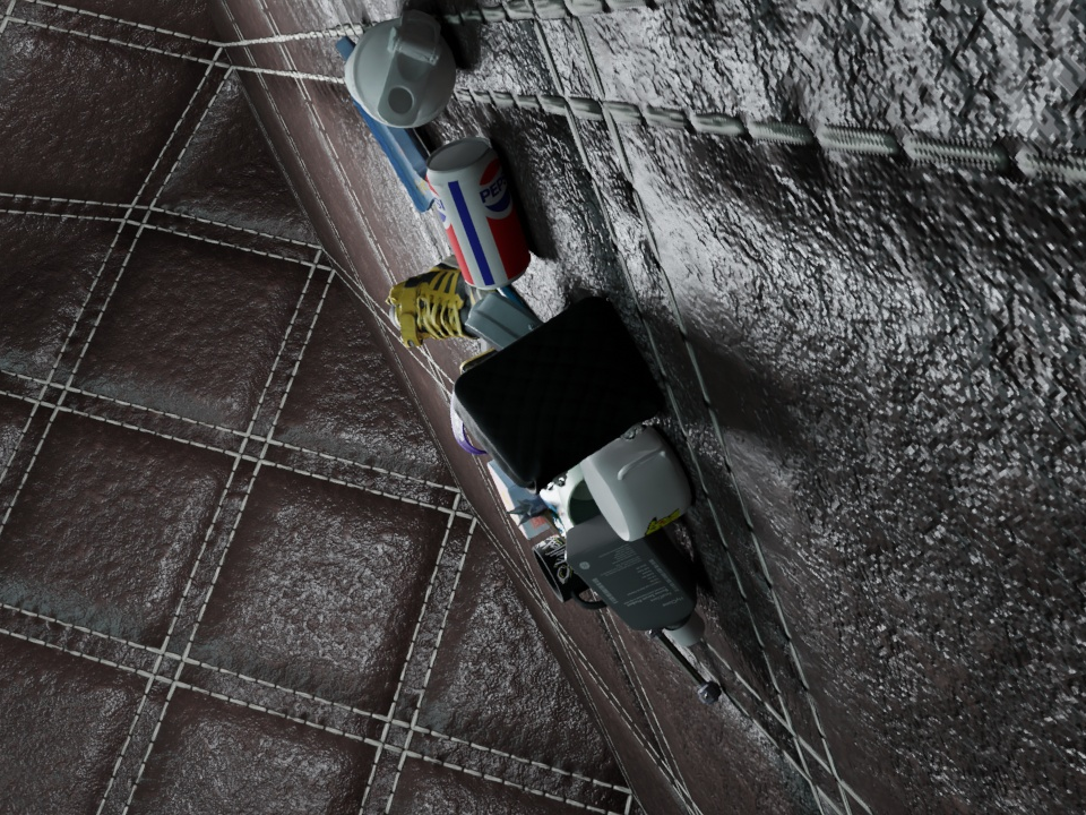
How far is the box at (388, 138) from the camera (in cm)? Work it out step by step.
Edges: (338, 39), (434, 202)
True size across the line of sight: about 22.9 cm
Size in the image = sqrt((434 - 338)^2 + (202 - 39)^2) = 189 px
Focal length: about 1040 px
Depth = focal length * true size / size in the image = 1040 * 22.9 / 189 = 126.0 cm
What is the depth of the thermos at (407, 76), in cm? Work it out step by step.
Edges: (405, 11), (405, 128)
True size across the line of sight: about 11.2 cm
Size in the image = 128 - 11 = 117 px
Depth = focal length * true size / size in the image = 1040 * 11.2 / 117 = 99.6 cm
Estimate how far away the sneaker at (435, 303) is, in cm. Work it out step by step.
Edges: (388, 294), (483, 294)
True size across the line of sight: about 12.0 cm
Size in the image = 483 - 388 = 95 px
Depth = focal length * true size / size in the image = 1040 * 12.0 / 95 = 131.4 cm
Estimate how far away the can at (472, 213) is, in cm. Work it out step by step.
Edges: (453, 141), (506, 286)
True size across the line of sight: about 14.7 cm
Size in the image = sqrt((506 - 453)^2 + (286 - 141)^2) = 154 px
Depth = focal length * true size / size in the image = 1040 * 14.7 / 154 = 99.3 cm
